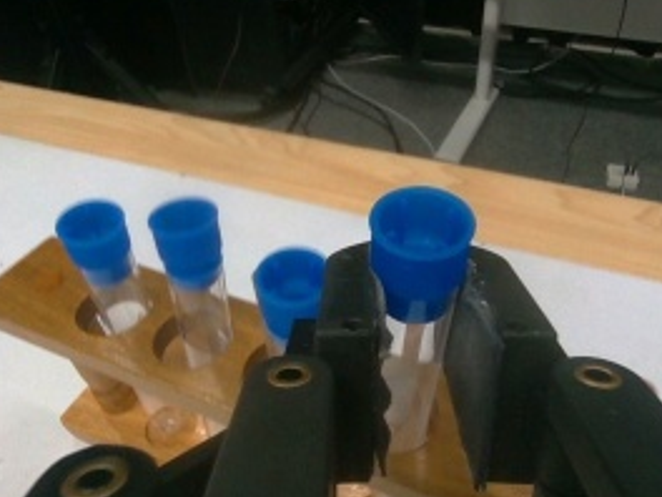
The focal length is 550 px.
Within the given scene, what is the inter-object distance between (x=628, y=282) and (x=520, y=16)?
142.4cm

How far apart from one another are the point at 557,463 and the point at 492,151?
150.6 centimetres

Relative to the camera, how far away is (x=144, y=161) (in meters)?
0.42

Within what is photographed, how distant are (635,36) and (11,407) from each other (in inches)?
62.99

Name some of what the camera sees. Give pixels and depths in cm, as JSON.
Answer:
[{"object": "wooden rack", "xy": [53, 302], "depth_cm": 17.1}]

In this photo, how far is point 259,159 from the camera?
418 mm

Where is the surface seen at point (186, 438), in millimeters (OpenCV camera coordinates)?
(-55, 73, 210)

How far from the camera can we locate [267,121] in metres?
1.69

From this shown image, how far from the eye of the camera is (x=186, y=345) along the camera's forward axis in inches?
6.01

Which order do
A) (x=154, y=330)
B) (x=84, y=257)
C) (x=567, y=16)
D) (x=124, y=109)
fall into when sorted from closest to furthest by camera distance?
(x=84, y=257)
(x=154, y=330)
(x=124, y=109)
(x=567, y=16)

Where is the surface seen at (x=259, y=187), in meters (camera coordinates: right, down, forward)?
(-0.050, -0.043, 0.391)

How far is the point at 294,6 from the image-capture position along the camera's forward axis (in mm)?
1681

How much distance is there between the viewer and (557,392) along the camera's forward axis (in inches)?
2.49

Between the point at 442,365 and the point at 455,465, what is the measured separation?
33 millimetres

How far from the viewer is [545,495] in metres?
0.07

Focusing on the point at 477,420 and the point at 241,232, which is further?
the point at 241,232

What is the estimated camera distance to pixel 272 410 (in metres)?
0.06

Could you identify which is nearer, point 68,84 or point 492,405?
point 492,405
